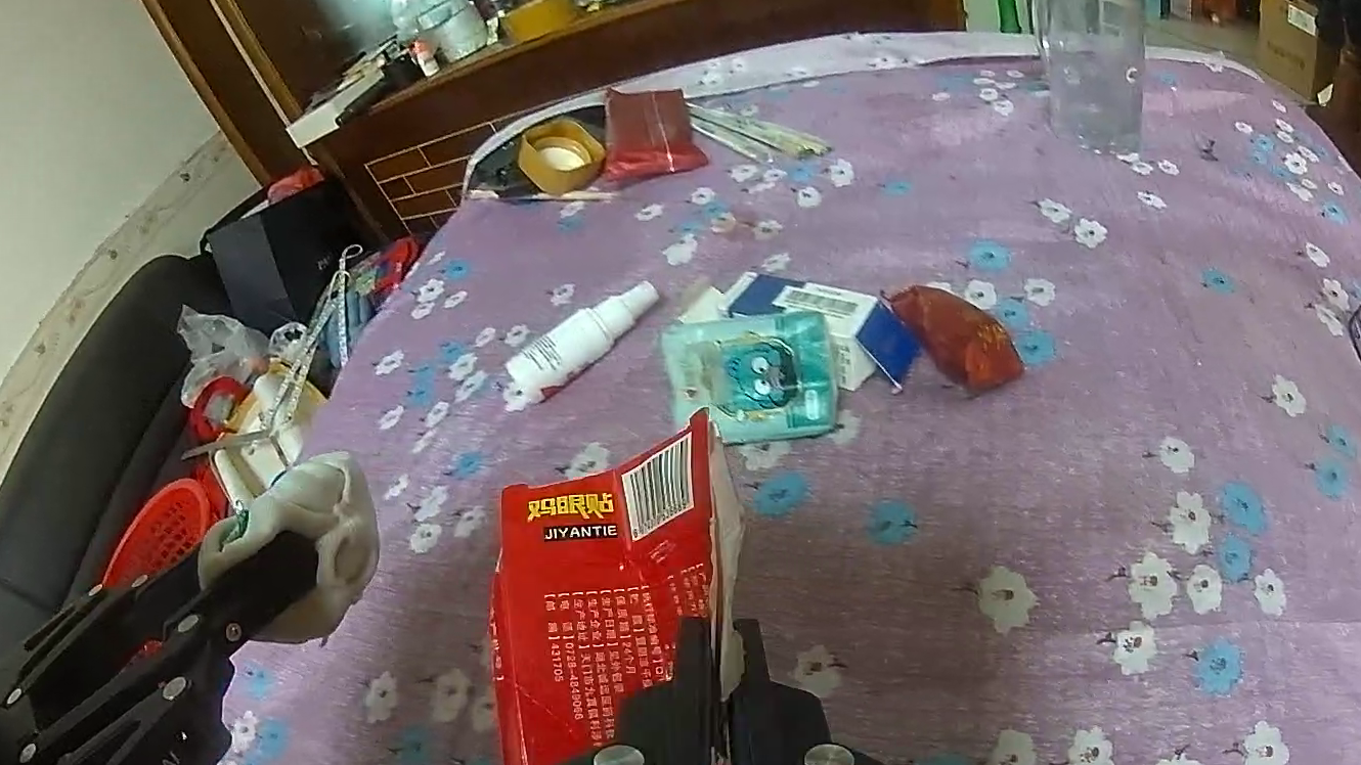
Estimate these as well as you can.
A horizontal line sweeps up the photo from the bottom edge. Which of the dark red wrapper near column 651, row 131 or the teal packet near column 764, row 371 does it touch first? the teal packet
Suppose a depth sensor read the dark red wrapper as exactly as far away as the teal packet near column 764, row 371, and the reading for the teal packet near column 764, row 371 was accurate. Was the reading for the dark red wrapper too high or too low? too low
